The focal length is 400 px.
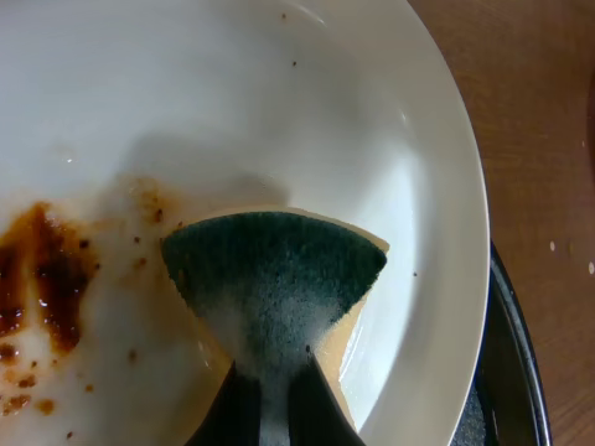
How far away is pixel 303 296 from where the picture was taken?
0.081 meters

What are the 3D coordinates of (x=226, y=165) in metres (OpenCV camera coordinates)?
(-0.020, -0.016, 0.109)

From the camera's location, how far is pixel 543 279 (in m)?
0.261

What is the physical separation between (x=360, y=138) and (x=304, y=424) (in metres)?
0.092

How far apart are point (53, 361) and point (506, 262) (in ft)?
0.750

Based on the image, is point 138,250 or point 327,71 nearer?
point 138,250

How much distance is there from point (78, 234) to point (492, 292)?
16.8cm

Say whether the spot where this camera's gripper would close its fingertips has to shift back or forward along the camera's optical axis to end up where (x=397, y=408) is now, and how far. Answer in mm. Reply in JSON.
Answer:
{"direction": "forward", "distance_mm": 49}

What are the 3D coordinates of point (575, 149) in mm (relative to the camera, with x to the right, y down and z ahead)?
(210, -56, 313)

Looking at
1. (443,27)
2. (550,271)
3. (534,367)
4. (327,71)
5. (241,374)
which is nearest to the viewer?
(241,374)

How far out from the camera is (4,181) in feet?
0.259

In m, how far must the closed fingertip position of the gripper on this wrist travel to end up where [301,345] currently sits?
0.020

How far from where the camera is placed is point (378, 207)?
13.9cm

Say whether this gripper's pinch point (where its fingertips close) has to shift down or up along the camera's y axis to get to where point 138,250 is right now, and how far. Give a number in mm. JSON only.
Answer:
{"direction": "up", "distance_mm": 27}

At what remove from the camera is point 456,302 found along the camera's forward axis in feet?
0.488

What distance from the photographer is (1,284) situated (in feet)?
0.256

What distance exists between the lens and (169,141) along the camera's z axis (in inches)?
3.95

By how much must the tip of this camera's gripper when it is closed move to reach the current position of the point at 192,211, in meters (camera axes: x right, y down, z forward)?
(-0.022, -0.037, 0.009)

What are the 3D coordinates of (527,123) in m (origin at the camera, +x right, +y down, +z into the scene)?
(0.148, -0.065, 0.266)

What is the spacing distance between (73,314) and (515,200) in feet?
0.798

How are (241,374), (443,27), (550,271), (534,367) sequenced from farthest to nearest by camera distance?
(550,271)
(443,27)
(534,367)
(241,374)

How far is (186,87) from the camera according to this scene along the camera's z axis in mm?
101

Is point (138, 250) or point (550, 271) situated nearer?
point (138, 250)

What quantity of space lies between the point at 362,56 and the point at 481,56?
0.150 metres

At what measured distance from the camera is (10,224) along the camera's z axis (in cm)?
7.9

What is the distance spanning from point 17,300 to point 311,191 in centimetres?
8.1
